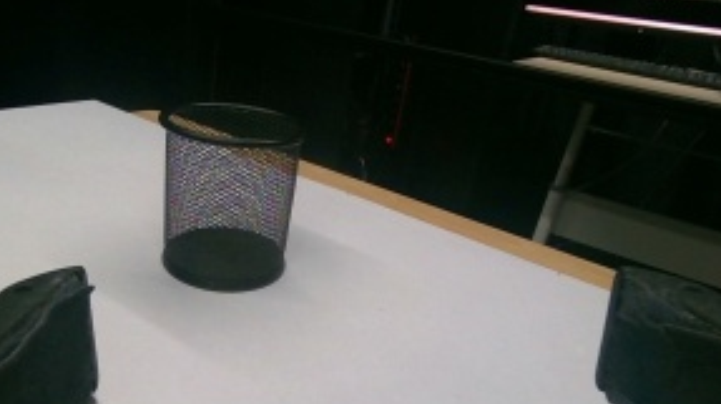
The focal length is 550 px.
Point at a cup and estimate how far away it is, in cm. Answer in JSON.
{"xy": [232, 144], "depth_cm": 29.8}
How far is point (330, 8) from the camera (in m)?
1.553
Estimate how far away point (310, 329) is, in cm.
31.8
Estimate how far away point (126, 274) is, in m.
0.346
